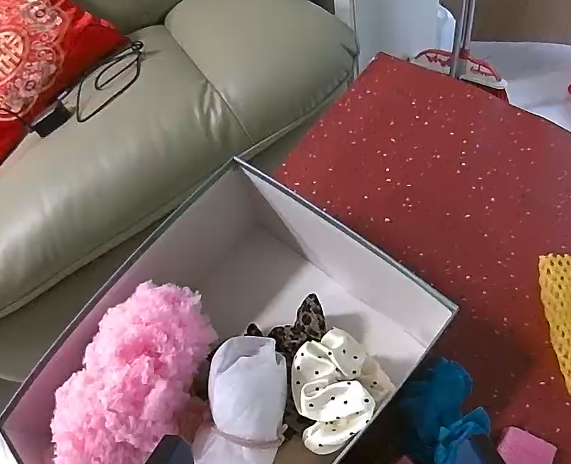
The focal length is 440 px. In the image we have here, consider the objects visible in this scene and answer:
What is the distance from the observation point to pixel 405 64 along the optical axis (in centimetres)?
49.7

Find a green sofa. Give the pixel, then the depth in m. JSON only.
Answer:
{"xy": [108, 129], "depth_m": 0.641}

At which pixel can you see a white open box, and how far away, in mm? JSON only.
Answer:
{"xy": [187, 242], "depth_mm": 333}

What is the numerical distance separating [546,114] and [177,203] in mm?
1081

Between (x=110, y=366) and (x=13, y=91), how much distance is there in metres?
0.749

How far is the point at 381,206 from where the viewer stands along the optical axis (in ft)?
1.288

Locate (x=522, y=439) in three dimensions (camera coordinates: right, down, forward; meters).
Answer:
(0.168, 0.140, 0.249)

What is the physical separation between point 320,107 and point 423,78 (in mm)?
197

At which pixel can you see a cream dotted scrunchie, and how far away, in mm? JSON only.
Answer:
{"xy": [335, 383], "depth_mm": 243}

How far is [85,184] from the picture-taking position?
0.606 meters

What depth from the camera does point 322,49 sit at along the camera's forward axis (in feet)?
2.048

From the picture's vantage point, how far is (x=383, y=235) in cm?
37.6

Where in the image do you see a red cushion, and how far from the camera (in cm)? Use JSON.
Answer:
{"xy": [8, 58], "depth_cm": 70.8}

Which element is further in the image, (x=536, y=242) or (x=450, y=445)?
(x=536, y=242)

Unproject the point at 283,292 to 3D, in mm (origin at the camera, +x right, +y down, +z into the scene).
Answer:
(-2, 50, 358)

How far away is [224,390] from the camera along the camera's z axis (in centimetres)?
24.3

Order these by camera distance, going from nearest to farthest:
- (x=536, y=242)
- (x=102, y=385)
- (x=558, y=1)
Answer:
1. (x=102, y=385)
2. (x=536, y=242)
3. (x=558, y=1)

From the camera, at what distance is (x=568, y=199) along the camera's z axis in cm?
36.9

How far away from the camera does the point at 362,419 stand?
0.228 m

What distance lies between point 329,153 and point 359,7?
632mm

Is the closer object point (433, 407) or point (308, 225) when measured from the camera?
point (433, 407)
